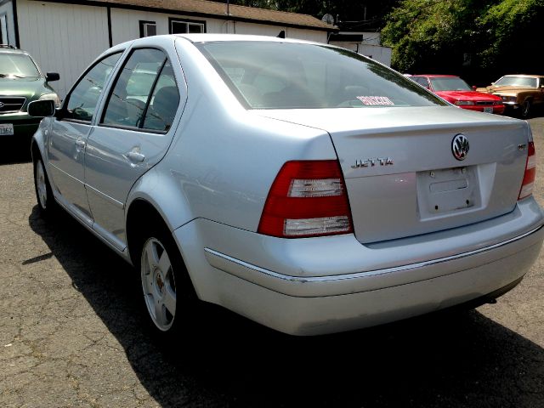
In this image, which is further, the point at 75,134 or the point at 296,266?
the point at 75,134

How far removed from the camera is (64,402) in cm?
229

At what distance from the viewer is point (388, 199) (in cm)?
199

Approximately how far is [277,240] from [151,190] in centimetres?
85

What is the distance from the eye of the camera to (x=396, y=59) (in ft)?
96.9

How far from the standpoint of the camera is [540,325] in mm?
3045

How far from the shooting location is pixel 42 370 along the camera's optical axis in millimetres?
2531

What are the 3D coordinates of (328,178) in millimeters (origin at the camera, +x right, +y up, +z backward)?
(210, 93, -1904)

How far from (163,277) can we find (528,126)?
198 cm

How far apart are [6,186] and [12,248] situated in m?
2.56

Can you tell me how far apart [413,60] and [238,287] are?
2857 centimetres

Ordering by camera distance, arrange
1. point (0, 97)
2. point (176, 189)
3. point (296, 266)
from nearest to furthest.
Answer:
point (296, 266) → point (176, 189) → point (0, 97)

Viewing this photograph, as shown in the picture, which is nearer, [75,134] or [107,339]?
[107,339]

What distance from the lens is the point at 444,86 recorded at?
584 inches

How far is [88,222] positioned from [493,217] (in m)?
2.56

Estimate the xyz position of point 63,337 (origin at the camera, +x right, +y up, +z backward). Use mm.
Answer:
(-1157, -742, -2838)

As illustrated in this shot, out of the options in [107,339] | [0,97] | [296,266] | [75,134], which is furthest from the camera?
[0,97]

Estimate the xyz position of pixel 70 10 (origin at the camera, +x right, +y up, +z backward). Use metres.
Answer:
(-6.36, 6.10, -16.14)

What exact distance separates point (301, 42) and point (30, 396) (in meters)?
2.42

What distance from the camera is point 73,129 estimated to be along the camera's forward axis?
3.69 m

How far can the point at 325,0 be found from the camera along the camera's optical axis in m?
45.9

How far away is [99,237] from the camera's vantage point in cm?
337
